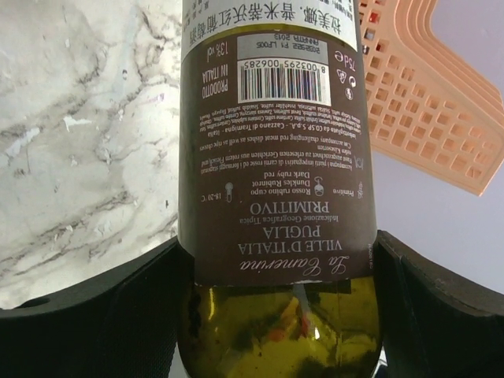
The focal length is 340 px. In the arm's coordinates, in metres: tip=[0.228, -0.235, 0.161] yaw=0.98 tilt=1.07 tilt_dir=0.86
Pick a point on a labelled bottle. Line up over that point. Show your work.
Labelled bottle: at (279, 315)
Where the gripper would land: (50, 122)
Gap right in the picture ~ -0.038 m, after correcting for the viewing angle (in raw pixels, the point is right of the landing spot)
Gap up in the picture ~ 0.039 m, after correcting for the viewing angle (in raw pixels, the point is below the landing spot)
Picture right, in the arm's axes = (cos(yaw), sin(yaw)) = (cos(0.98), sin(0.98)) = (0.557, 0.830)
Picture up, in the arm's axes = (-sin(yaw), cos(yaw)) = (-0.830, 0.557)
Move = gap right * picture right + gap up * picture up = -0.038 * (0.557, 0.830) + 0.039 * (-0.830, 0.557) = (-0.054, -0.010) m
Goal = tip + move = (0.228, -0.235) + (-0.054, -0.010) = (0.174, -0.245) m
Distance to move = sqrt((-0.054)**2 + (-0.010)**2) = 0.055 m
Lined up to begin with (within 0.02 m)? 0.055 >= 0.02, so no
